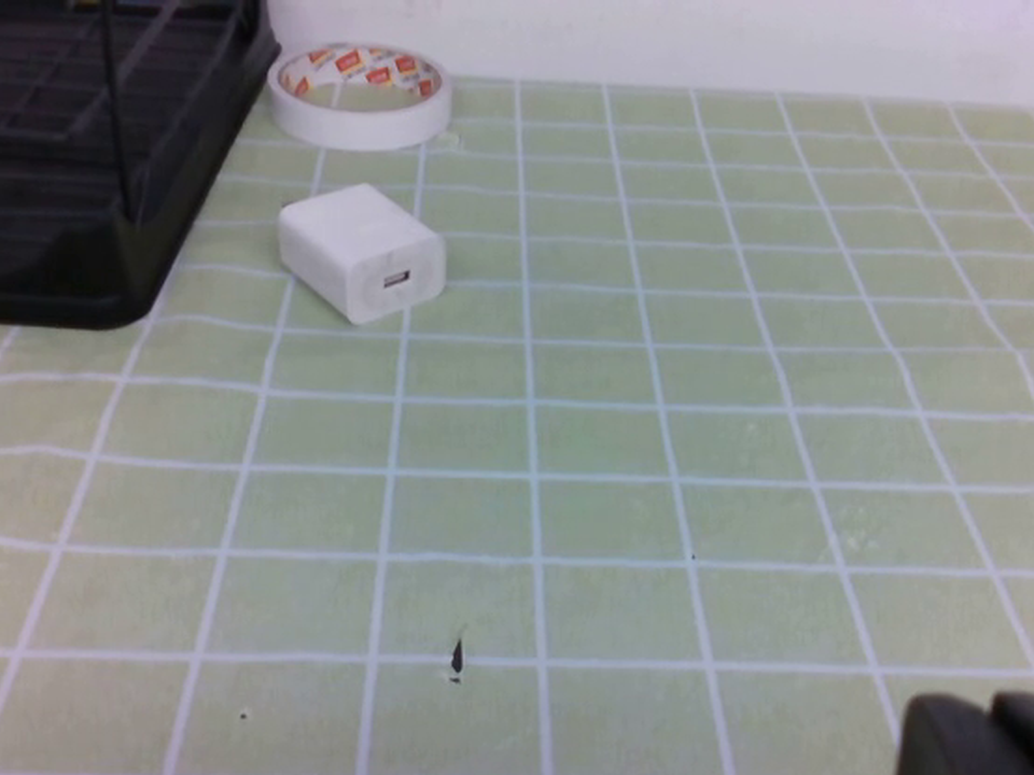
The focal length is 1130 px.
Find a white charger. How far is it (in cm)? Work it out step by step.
Position in the image: (363, 253)
Edges: (302, 200), (423, 303)
Span in pixels = √((423 − 302)² + (303 − 200)²) = 159 px
Actual span ≈ 6.5 cm
Depth = focal length × actual span ÷ span in pixels = 1130 × 6.5 ÷ 159 = 46.2 cm
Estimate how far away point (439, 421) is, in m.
0.411
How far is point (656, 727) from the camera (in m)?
0.314
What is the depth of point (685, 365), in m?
0.448
